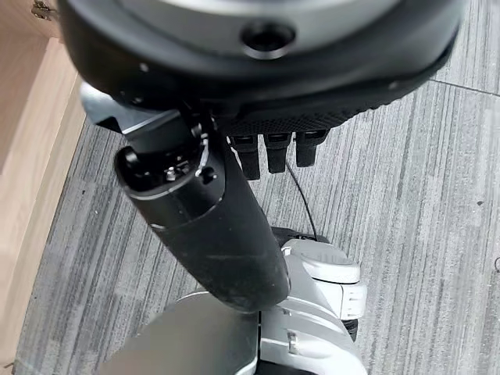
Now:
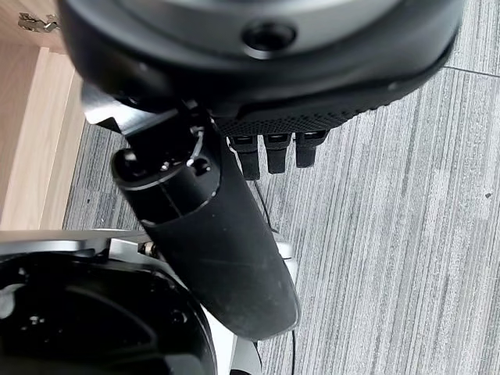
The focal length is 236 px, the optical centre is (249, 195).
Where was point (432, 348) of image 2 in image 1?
[428, 356]
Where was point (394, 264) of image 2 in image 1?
[389, 267]
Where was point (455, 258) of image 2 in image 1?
[450, 263]
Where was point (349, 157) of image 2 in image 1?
[346, 160]
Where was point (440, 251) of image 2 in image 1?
[434, 256]
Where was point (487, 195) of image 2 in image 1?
[479, 203]
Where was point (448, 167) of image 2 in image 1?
[441, 174]
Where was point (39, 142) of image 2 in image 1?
[39, 128]
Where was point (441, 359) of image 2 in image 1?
[437, 368]
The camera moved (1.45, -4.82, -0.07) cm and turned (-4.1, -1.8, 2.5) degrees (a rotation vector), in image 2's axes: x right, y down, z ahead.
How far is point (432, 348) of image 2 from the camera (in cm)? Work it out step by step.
Same point in image 1: (428, 356)
Lens distortion: small
Without the rotation = (428, 356) rotated by (4.1, 1.8, -2.5) degrees = (438, 328)
Shift in y = 328 - 348 = -20 px
Pixels from centre = 328 - 195 = 133 px
Depth = (focal length * move down - pixels from centre * move ahead) / shift = (236 * (-4.82) - 133 * (-0.07)) / (-20) = (-1137.52 - (-9.31)) / (-20) = -1128.21 / (-20) = 56.4 cm
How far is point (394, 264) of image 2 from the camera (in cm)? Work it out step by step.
Same point in image 1: (389, 267)
Lens distortion: small
Without the rotation = (389, 267) rotated by (4.1, 1.8, -2.5) degrees = (399, 244)
Shift in y = 244 - 264 = -20 px
Pixels from centre = 244 - 195 = 49 px
Depth = (focal length * move down - pixels from centre * move ahead) / shift = (236 * (-4.82) - 49 * (-0.07)) / (-20) = (-1137.52 - (-3.43)) / (-20) = -1134.09 / (-20) = 56.7 cm
